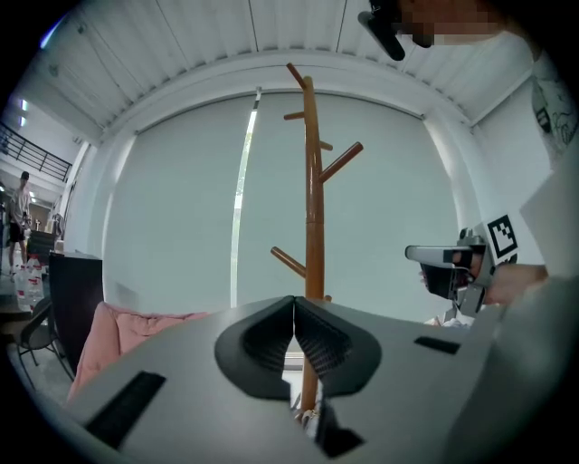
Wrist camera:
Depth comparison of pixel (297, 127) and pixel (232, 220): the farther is pixel (297, 127).
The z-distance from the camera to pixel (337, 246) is 0.706 m.
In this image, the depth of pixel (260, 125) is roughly 0.854 m.
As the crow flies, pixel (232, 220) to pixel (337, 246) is 0.593 m.
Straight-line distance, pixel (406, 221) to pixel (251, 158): 1.078 m.
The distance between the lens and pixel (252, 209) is 0.740 m.
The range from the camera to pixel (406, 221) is 0.727 m.
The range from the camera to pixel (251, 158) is 0.800 m.
